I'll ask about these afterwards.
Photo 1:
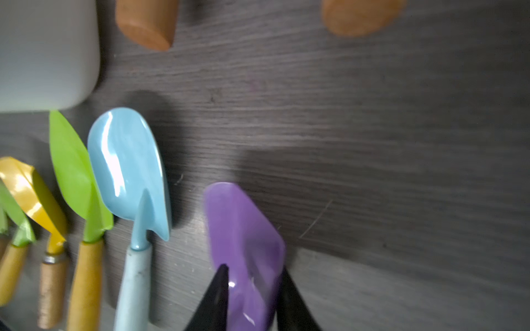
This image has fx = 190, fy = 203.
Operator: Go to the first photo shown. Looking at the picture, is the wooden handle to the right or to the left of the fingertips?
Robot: left
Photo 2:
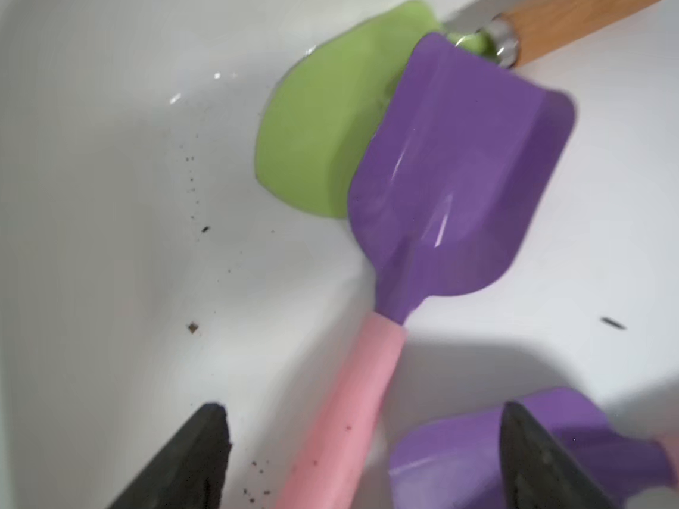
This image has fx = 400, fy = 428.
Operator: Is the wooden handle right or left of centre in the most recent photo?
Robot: right
